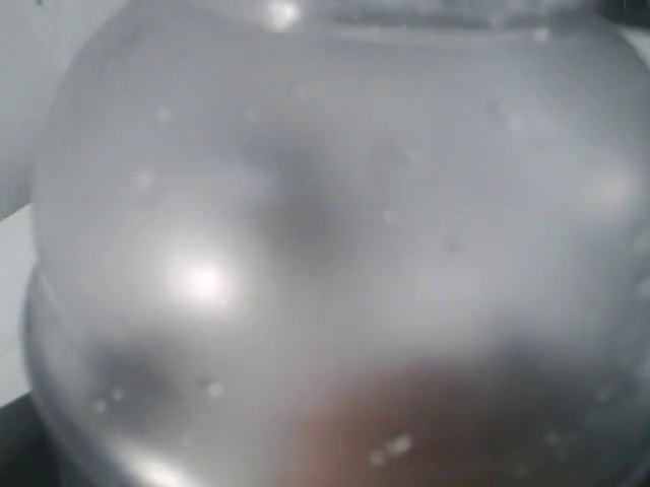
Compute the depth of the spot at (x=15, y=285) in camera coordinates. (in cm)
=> The spot at (x=15, y=285) sits about 48.4cm away.
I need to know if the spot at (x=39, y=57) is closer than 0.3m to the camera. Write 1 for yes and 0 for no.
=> 0
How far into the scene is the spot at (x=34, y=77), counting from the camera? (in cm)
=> It's about 53.7cm away.
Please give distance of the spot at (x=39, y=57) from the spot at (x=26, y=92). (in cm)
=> Somewhere around 4.0cm.
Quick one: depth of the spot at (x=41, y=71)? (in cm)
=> Close to 53.9cm.
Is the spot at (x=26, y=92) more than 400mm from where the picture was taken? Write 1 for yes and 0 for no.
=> 1
